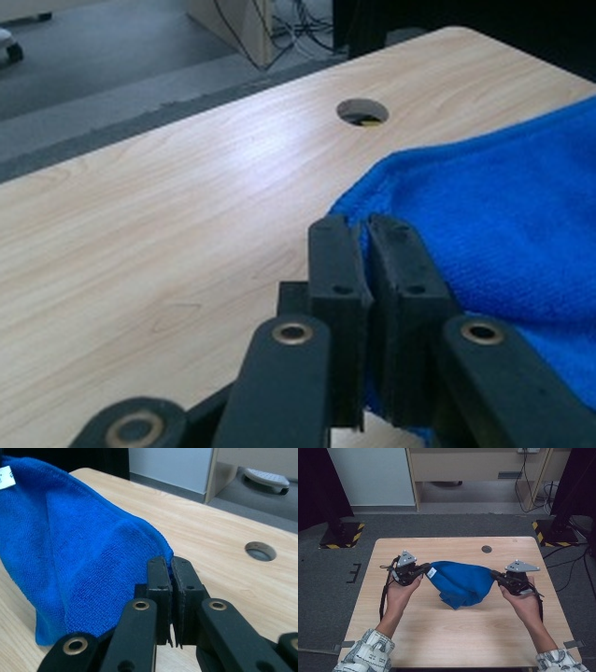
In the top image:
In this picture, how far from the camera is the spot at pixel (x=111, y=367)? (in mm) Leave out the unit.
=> 267
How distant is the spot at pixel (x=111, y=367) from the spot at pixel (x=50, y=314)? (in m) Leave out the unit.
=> 0.057
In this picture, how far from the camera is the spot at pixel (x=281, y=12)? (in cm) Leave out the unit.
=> 196.6
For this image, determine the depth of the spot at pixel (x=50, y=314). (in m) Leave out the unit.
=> 0.292
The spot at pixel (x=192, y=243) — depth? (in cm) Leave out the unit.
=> 33.5
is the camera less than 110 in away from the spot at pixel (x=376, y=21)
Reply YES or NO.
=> YES
